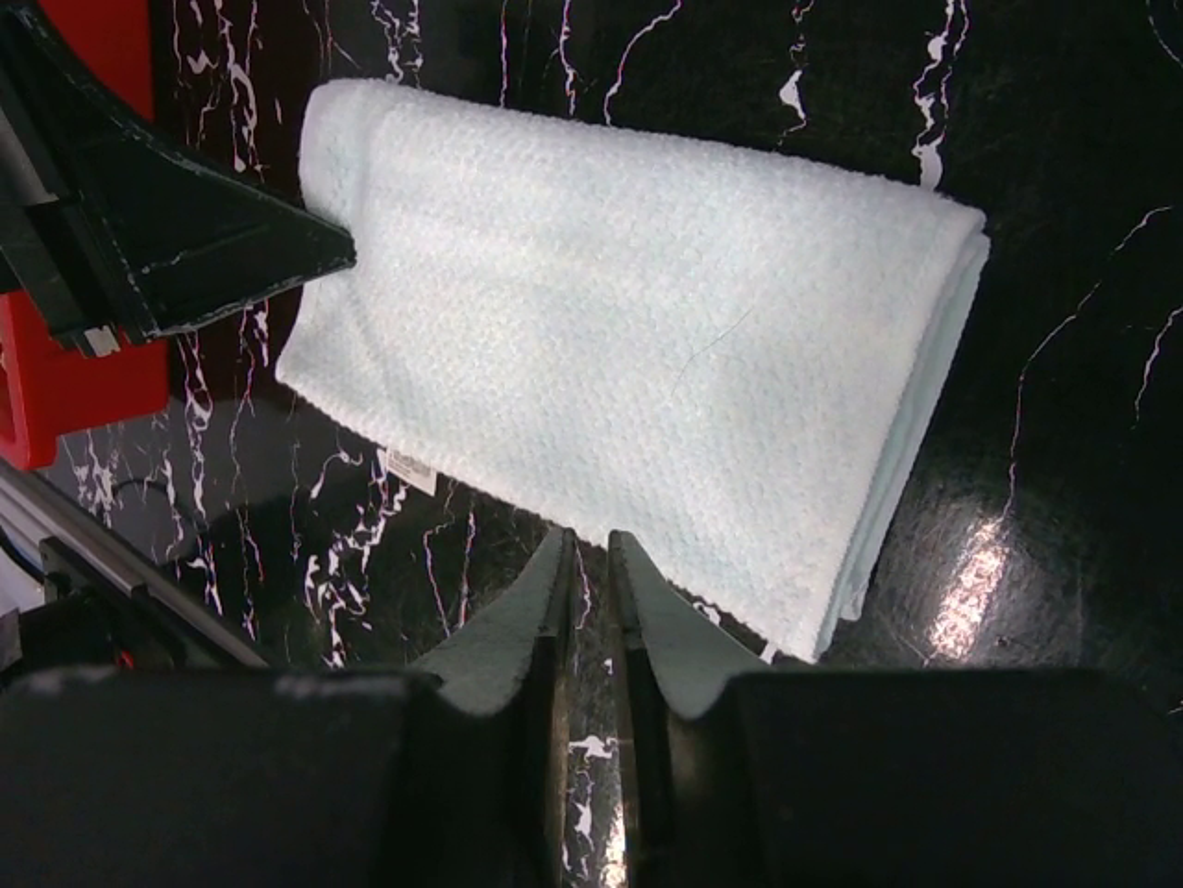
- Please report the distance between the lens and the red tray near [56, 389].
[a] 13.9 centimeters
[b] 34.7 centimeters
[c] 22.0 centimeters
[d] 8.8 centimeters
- [b]
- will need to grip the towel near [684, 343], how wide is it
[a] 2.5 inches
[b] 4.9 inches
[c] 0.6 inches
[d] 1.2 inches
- [b]
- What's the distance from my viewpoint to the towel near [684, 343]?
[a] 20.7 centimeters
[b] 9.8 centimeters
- [a]
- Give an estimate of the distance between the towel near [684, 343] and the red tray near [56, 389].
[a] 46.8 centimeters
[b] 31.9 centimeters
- [b]
